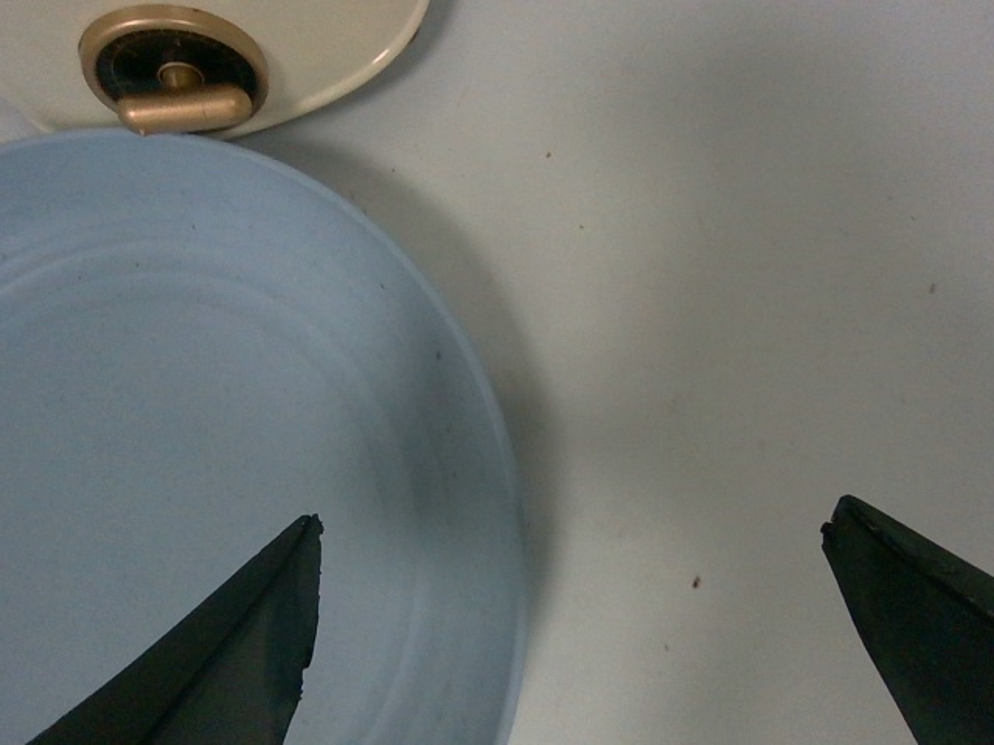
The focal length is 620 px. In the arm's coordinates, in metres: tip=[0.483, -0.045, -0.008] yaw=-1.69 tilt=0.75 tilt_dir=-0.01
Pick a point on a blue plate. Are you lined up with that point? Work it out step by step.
Blue plate: pixel (229, 363)
Going straight down, the gripper lands at: (551, 519)
Error right in the image ~ -0.089 m
Error up in the image ~ 0.041 m
Image right, in the arm's axes = (cos(yaw), sin(yaw)) = (cos(-1.69), sin(-1.69)) = (-0.119, -0.993)
Image up, in the arm's axes = (-sin(yaw), cos(yaw)) = (0.993, -0.119)
Move = error right * image right + error up * image up = -0.089 * (-0.119, -0.993) + 0.041 * (0.993, -0.119) = (0.051, 0.083) m
Target = tip + move = (0.483, -0.045) + (0.051, 0.083) = (0.534, 0.038) m
Distance to move = sqrt(0.051**2 + 0.083**2) = 0.097 m
Lined up (within 0.02 m)? 0.097 >= 0.02, so no
